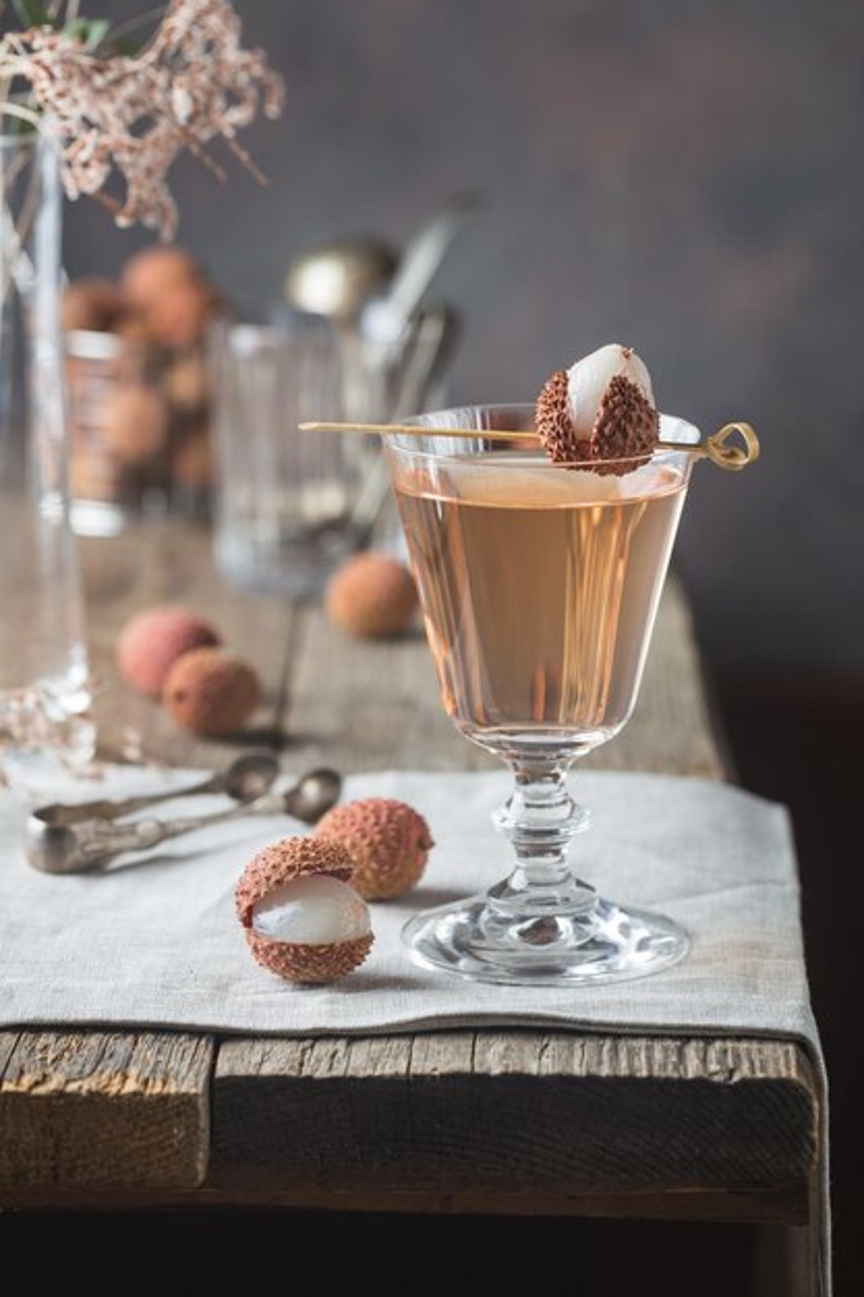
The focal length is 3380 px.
Looking through the camera, the wooden cocktail pick is about 81 cm away.
The distance from the camera to the glass bowl of lychee is 138 cm.
Along the camera's viewing axis, the glass tumbler at <282, 463> is 132 cm out.
When the point at <653, 170> and the point at <40, 651> are compared by distance to the camera, the closer is the point at <40, 651>.
The depth of the drinking glass at <535, 672> is 82 cm.
When the point at <104, 769> and the point at <158, 1105> are compared by camera distance, the farther is the point at <104, 769>.
distance from the drinking glass at <535, 672> to the wooden cocktail pick at <699, 450> is roughly 7 cm
